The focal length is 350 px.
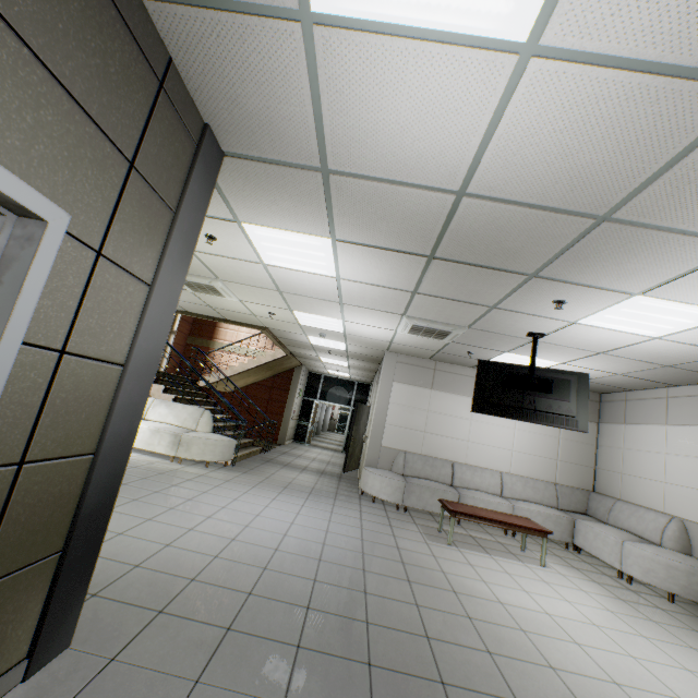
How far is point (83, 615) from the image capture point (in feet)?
7.44

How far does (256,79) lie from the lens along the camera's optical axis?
6.36 ft

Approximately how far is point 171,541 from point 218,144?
12.1 feet

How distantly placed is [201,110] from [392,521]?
242 inches

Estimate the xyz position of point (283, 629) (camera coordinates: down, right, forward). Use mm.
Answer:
(2049, -482, 2547)

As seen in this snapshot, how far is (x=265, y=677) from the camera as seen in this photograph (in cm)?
207

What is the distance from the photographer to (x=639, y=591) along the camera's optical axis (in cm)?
511

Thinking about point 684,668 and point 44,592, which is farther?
point 684,668

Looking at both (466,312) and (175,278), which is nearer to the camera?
(175,278)

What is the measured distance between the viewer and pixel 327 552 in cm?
413

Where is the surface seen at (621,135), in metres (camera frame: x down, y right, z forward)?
(-1.11, 1.42, 1.82)

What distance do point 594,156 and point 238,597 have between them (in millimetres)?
3956

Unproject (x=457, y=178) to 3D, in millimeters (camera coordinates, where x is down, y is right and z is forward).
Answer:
(-1154, 734, 2359)

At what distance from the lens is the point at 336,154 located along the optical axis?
237cm

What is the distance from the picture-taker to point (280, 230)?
11.8 ft

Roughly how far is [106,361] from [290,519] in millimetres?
3971

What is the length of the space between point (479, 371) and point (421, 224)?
3197mm

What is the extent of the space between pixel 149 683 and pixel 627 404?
28.6 ft

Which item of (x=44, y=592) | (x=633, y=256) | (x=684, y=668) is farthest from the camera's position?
(x=684, y=668)

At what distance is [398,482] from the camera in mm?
6984

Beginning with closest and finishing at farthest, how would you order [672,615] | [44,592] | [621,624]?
[44,592] → [621,624] → [672,615]

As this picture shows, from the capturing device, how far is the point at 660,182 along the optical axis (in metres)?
2.05
